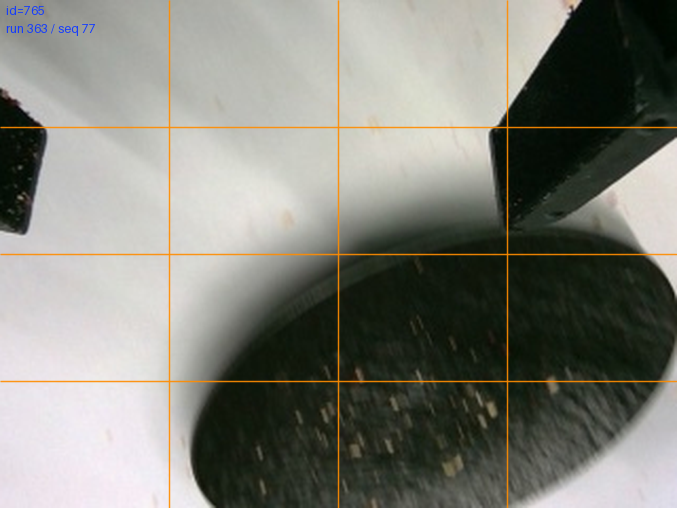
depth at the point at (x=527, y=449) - 24.1 cm
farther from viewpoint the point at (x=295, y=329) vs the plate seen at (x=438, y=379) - the plate seen at (x=438, y=379)
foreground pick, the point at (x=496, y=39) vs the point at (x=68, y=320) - the point at (x=496, y=39)
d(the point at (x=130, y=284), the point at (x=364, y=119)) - 9.2 cm
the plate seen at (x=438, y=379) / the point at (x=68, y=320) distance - 14.6 cm
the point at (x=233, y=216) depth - 14.2 cm
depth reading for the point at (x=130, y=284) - 14.7 cm
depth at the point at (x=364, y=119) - 13.4 cm
